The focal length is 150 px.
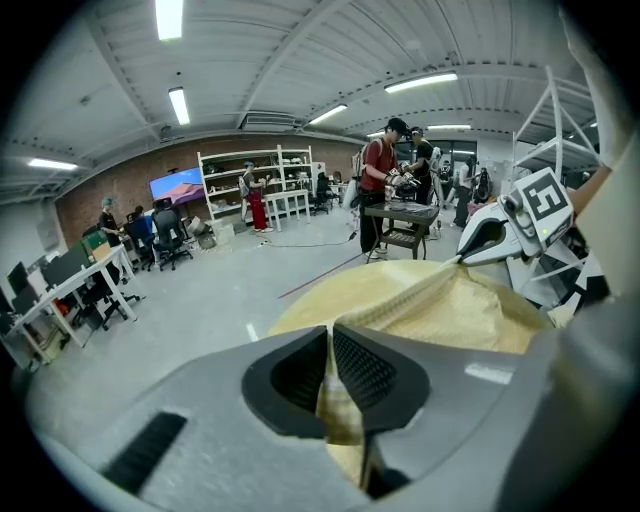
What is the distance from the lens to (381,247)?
2076mm

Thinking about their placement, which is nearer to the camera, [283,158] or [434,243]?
[434,243]

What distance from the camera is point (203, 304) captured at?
49.28 inches

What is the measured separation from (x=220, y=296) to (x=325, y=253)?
4.587 ft

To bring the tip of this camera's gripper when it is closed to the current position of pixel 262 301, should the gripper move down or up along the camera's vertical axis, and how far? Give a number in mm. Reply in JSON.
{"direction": "down", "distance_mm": 417}

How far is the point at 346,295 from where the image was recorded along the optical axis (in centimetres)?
30.0

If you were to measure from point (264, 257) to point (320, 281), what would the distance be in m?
1.015

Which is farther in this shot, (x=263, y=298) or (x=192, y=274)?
(x=192, y=274)

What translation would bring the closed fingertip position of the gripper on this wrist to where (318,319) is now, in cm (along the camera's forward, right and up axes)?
(13.8, -2.0, -6.5)

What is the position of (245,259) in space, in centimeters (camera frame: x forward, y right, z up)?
(205.2, -117.3, -11.6)

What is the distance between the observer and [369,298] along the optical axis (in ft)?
0.939

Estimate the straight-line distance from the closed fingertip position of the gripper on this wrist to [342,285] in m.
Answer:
0.224

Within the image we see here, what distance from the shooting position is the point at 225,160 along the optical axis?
3035 millimetres

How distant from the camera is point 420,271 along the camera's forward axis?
1.110ft

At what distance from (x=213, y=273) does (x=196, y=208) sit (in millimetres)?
2402

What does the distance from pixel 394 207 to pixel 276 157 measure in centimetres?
381.1

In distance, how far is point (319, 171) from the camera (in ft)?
14.151

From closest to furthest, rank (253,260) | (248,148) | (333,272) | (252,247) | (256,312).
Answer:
(256,312) → (333,272) → (253,260) → (252,247) → (248,148)

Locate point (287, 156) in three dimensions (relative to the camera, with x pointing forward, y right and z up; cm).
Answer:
(387.8, -110.4, 276.8)

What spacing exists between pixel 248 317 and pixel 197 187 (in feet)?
10.991

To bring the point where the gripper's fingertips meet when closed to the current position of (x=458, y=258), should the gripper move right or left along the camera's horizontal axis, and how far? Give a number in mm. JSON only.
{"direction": "right", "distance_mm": 215}

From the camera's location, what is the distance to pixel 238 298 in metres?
1.353

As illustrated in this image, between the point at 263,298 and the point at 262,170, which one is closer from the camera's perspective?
the point at 263,298

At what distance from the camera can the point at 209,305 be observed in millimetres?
1246

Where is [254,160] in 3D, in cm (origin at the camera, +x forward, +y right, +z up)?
(348.4, -191.9, 246.8)

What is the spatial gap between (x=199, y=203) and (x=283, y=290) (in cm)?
341.7

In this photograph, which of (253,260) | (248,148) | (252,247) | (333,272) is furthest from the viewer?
(248,148)
